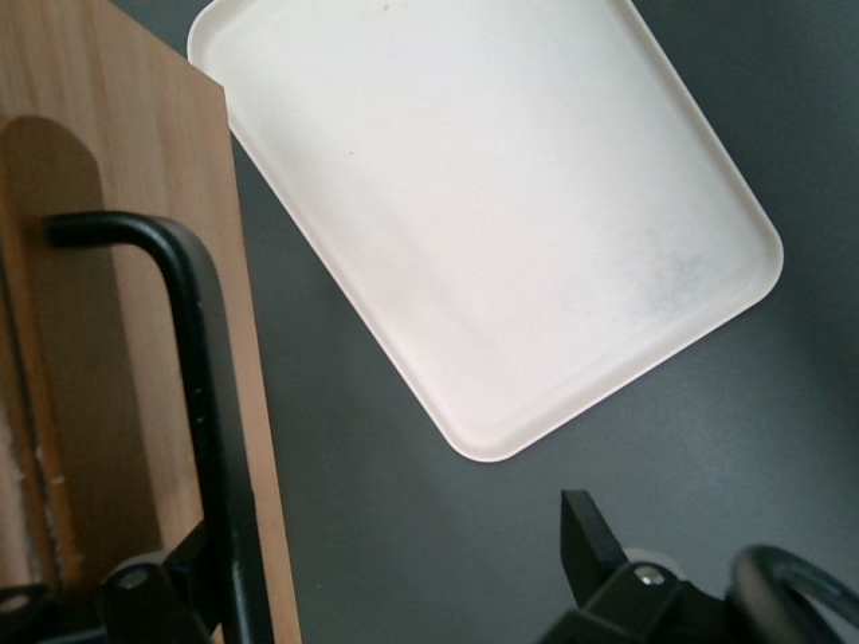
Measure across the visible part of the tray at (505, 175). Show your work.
Real size ~ 27.0 cm
Edge pixels: (319, 257), (656, 43)
Size in pixels = sqrt((656 - 319)**2 + (257 - 43)**2) = 399 px
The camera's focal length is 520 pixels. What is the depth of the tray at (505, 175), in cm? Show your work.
Distance from the camera = focal length * real size / size in pixels = 520 * 27.0 / 399 = 35.2 cm
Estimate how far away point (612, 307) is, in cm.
36.7
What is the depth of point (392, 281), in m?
0.375
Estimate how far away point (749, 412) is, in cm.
37.0
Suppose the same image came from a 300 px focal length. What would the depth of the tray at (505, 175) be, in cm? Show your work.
Distance from the camera = focal length * real size / size in pixels = 300 * 27.0 / 399 = 20.3 cm
